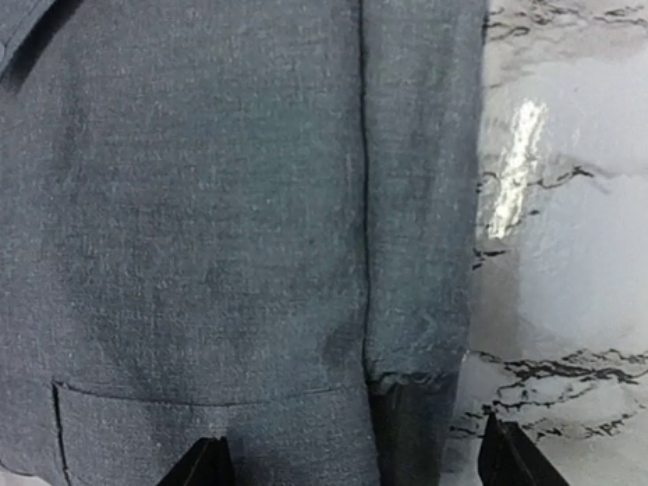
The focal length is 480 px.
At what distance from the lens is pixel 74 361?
0.113 m

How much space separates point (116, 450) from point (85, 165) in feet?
0.247

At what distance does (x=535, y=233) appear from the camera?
4.33 inches

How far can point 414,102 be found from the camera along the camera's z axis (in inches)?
4.50

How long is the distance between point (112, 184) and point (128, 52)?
3.6 centimetres

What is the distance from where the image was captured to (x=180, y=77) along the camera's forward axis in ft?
0.368

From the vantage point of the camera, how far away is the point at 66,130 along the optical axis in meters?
0.117

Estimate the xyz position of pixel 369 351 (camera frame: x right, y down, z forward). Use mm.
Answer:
(11, 26, 112)

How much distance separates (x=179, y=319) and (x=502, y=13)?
0.383 ft

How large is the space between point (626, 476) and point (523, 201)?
3.06 inches

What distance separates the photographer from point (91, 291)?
113mm

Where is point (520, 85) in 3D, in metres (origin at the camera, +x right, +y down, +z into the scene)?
(0.051, -0.041, 0.113)

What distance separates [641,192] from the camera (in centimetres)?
10.1

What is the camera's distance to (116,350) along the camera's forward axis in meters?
0.111

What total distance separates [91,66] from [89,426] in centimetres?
9.8

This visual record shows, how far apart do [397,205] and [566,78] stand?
57 mm

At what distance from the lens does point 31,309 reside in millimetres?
117

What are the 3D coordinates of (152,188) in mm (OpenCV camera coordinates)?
(-42, -13, 112)
